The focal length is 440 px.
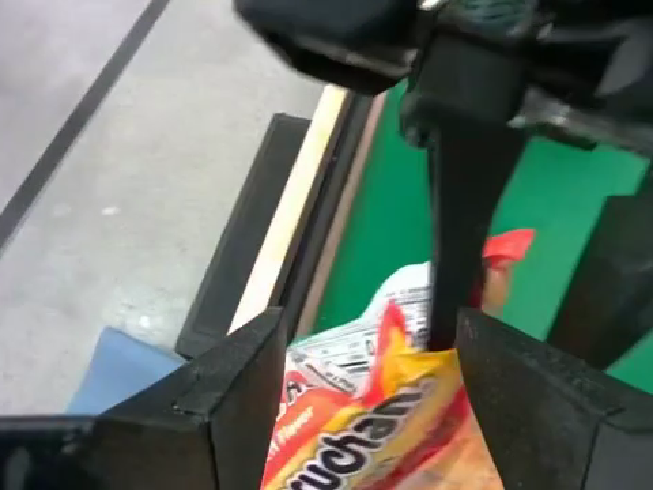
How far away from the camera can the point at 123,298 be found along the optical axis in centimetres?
120.3

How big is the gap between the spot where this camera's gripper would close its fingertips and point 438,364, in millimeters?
26

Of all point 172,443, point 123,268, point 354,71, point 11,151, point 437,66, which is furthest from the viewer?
point 11,151

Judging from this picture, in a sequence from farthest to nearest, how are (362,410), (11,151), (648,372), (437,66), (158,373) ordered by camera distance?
(11,151)
(158,373)
(648,372)
(362,410)
(437,66)

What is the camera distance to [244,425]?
0.232 feet

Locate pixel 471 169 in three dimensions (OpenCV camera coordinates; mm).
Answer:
(35, -18, 107)

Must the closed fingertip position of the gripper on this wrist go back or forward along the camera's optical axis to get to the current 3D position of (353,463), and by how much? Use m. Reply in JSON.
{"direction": "forward", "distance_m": 0.023}

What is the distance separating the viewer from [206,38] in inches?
62.46

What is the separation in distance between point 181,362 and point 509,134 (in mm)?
1145

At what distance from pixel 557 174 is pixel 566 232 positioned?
0.154 ft

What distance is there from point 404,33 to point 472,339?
0.072m

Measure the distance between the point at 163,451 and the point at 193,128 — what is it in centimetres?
149.1

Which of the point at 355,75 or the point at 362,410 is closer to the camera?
the point at 362,410

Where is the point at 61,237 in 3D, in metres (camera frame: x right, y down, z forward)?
(-0.774, -0.022, 1.294)

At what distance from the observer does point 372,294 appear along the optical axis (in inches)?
11.54

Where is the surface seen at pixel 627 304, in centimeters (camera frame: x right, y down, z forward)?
(7.8, 1.5, 11.2)

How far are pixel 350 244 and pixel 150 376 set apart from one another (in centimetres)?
98.1

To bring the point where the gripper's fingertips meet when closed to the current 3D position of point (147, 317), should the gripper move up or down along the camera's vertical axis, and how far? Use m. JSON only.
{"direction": "down", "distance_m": 0.174}

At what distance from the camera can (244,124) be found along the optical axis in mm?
1415

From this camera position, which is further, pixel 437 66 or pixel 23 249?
pixel 23 249

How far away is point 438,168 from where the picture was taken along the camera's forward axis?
0.109m

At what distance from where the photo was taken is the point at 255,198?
0.761m

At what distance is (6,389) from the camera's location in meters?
1.124

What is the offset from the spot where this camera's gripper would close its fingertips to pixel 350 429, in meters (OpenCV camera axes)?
(-0.005, 0.034, 0.019)

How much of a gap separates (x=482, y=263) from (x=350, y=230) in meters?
0.199

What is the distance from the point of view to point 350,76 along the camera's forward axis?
0.147 m

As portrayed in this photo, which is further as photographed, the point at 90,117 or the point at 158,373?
the point at 90,117
